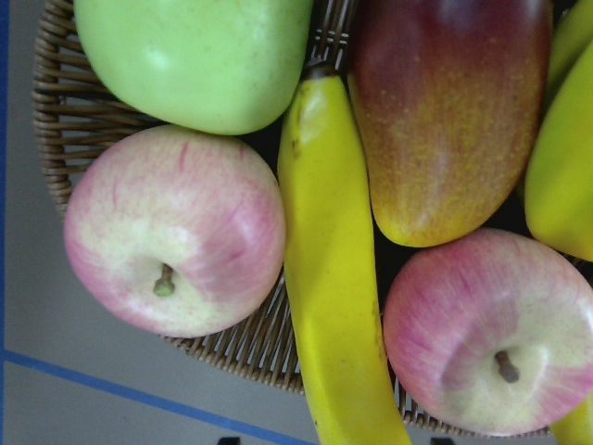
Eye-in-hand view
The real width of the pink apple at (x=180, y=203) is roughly 77 mm.
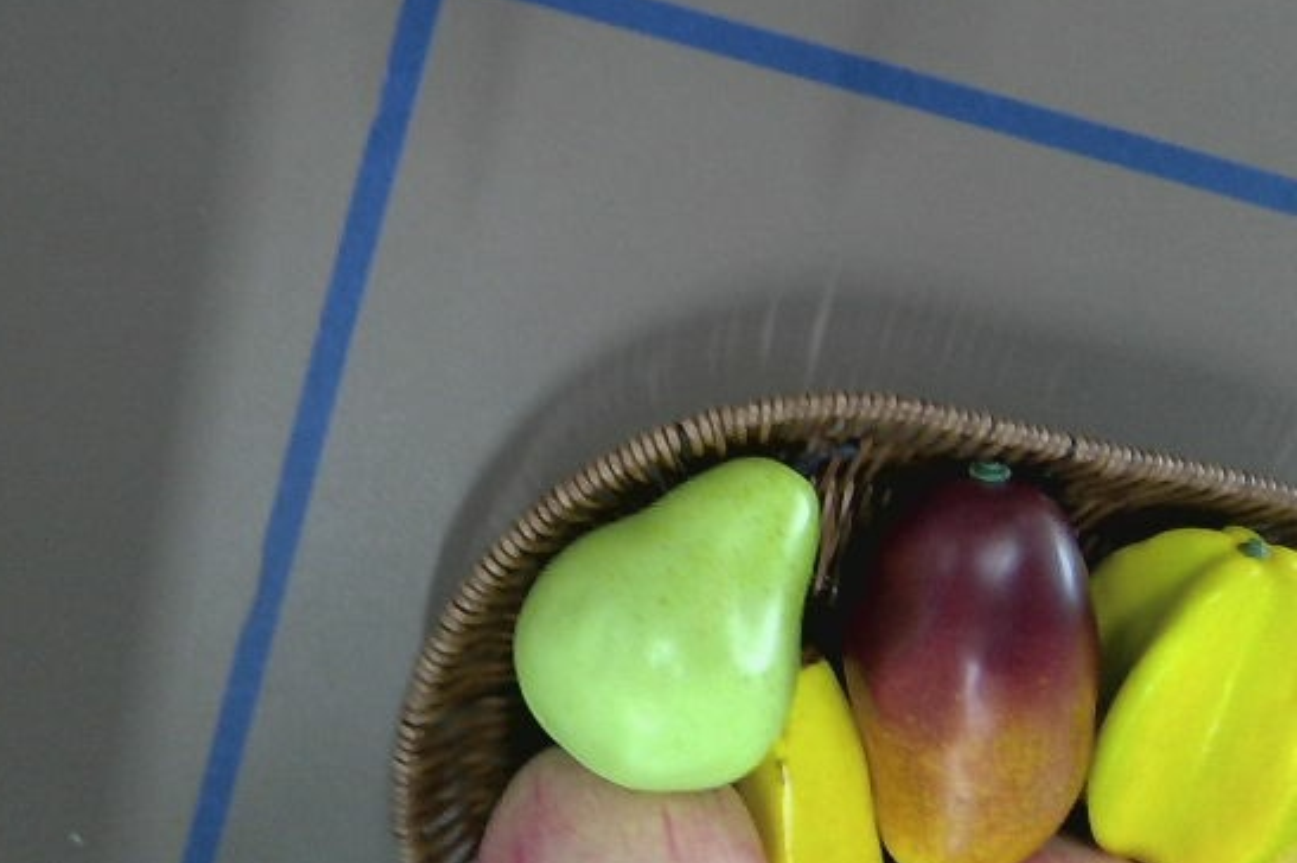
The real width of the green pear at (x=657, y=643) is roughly 69 mm.
